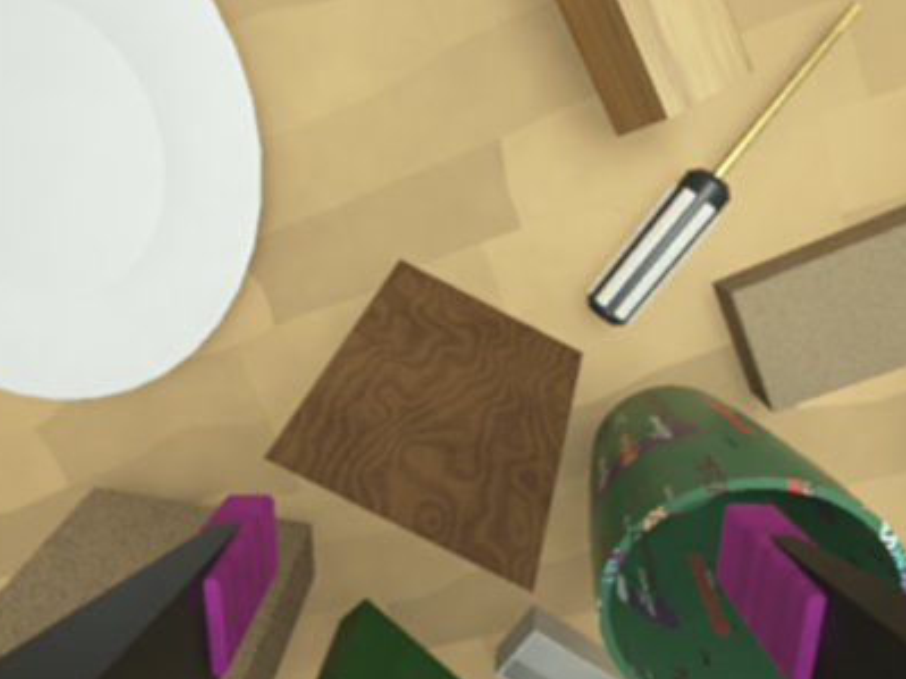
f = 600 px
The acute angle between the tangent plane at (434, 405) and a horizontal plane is 64°.
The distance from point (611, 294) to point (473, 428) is 8 cm.
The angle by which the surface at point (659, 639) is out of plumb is 4°.
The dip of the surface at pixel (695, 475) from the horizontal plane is 89°.
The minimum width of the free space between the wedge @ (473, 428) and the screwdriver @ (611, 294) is 2 cm.
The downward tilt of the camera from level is 74°.
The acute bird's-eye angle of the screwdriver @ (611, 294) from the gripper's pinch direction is 56°.
